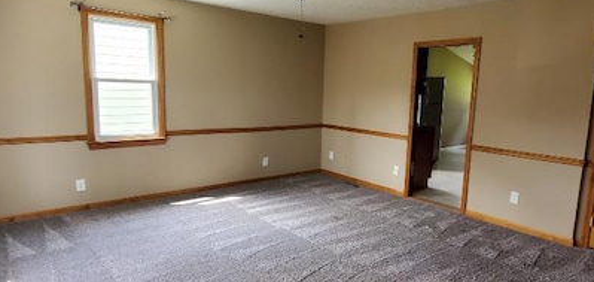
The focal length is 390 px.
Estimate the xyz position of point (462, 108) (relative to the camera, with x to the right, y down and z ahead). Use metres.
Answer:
(3.75, -0.74, 8.49)

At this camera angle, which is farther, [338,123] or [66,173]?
[338,123]

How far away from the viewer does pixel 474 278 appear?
2.72 meters

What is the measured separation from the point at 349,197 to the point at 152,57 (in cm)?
275

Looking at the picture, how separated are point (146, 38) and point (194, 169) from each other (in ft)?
5.16

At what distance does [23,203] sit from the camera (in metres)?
3.70

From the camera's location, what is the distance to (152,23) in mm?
4183

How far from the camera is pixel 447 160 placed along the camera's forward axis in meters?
7.12

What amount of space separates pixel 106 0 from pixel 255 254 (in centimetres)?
284

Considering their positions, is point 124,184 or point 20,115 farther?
point 124,184

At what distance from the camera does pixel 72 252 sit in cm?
308

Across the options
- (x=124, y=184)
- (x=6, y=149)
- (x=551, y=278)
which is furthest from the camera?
(x=124, y=184)

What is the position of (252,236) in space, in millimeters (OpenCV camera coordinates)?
(-383, 841, 3434)

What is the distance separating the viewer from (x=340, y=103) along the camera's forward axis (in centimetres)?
558

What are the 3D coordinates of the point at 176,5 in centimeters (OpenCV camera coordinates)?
(-131, -149, 430)

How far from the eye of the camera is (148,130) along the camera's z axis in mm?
4394

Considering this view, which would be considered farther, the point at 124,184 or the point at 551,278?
the point at 124,184

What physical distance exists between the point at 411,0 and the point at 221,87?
2.42 metres

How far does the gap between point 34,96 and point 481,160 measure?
172 inches

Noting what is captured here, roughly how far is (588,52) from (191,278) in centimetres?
365

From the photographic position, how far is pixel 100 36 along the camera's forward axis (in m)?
3.96

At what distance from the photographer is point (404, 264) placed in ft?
9.57

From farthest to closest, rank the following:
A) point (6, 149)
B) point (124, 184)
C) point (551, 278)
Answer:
point (124, 184), point (6, 149), point (551, 278)
